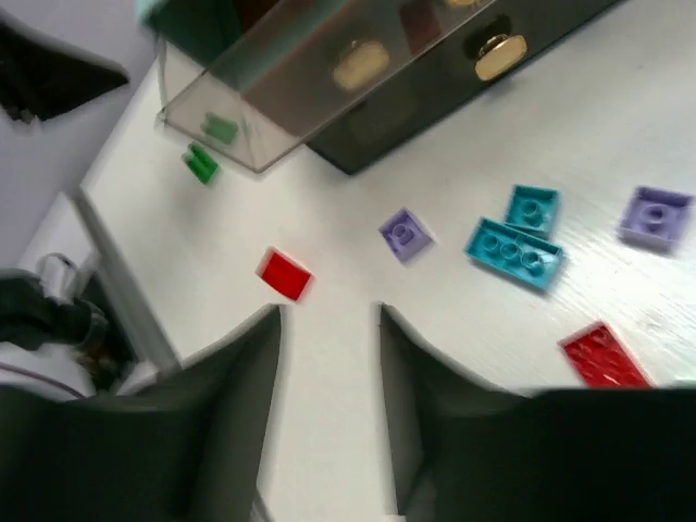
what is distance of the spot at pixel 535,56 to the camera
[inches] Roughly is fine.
14 inches.
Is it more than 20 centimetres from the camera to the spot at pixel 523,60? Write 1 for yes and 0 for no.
1
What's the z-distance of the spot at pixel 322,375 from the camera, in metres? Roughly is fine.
0.40 metres.
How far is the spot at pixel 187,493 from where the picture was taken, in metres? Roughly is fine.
0.07 metres.
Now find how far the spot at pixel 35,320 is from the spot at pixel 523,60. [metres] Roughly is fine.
0.60 metres.
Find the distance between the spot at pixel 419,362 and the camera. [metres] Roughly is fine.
0.09 metres.
